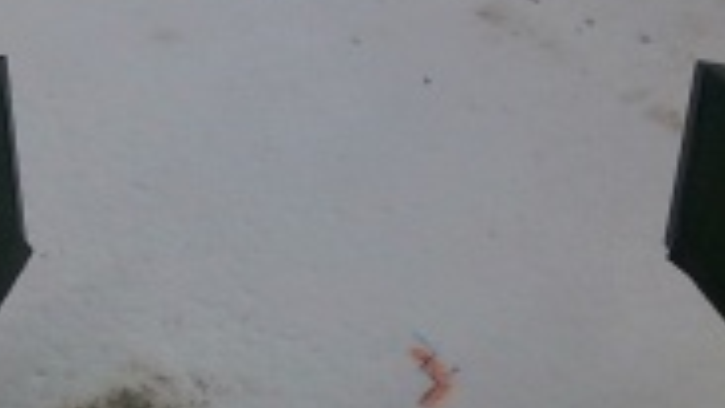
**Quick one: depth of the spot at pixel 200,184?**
Approximately 17.3 centimetres

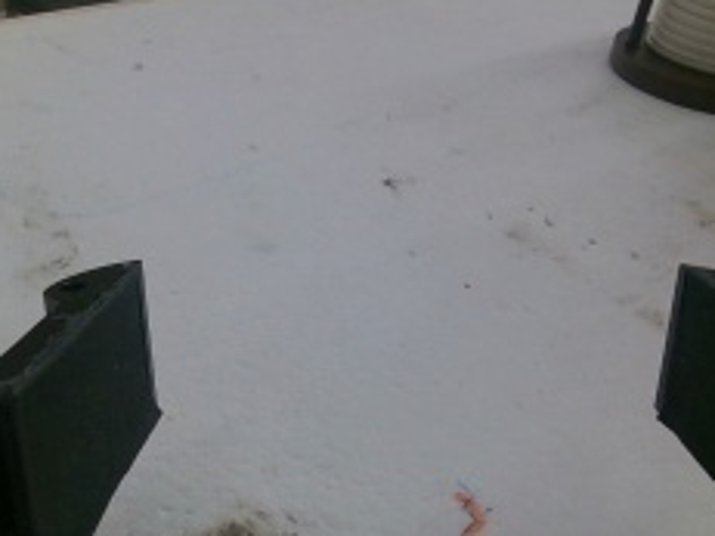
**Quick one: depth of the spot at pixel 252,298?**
Approximately 19.6 centimetres

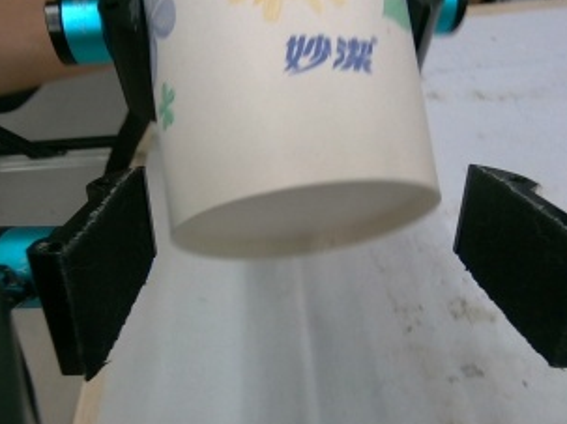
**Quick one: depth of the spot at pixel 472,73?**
Approximately 38.5 centimetres

